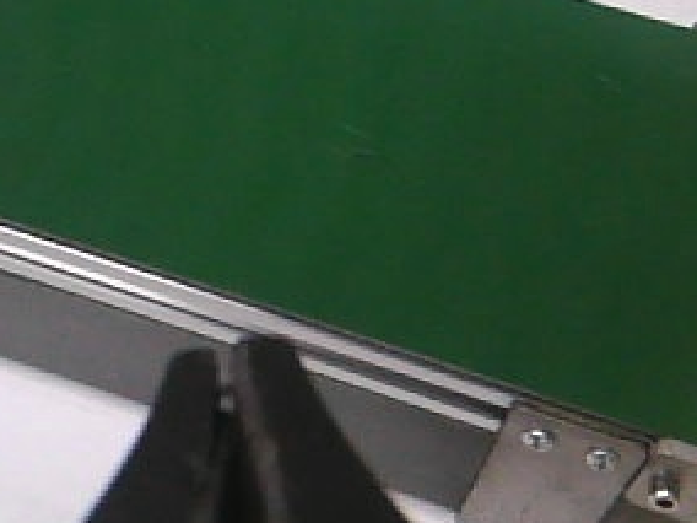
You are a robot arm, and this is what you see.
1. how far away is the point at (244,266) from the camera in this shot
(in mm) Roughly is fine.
314 millimetres
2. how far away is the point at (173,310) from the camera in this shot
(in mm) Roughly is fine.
314 millimetres
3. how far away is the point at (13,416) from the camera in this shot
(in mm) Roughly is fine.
354 millimetres
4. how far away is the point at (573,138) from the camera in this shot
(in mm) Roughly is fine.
358 millimetres
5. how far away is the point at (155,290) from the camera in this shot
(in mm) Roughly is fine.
310 millimetres
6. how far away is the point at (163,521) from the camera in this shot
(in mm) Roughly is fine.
83 millimetres
